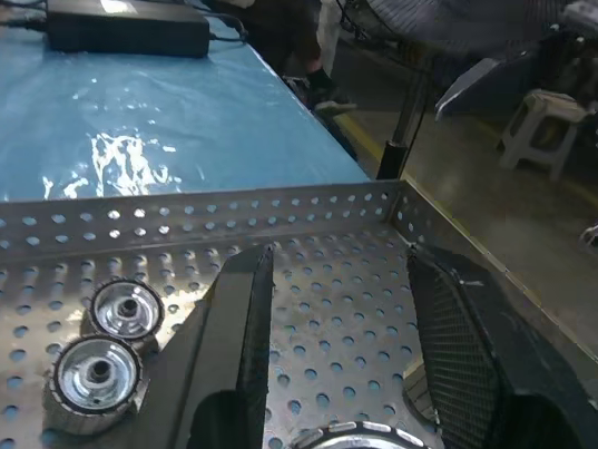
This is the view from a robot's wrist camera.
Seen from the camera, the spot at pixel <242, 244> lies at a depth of 288 mm.
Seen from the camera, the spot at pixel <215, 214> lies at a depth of 285 mm.
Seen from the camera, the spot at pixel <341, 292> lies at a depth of 278 mm.
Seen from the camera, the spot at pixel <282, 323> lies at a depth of 249 mm.
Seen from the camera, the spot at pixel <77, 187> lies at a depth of 310 mm.
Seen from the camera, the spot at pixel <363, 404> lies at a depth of 213 mm.
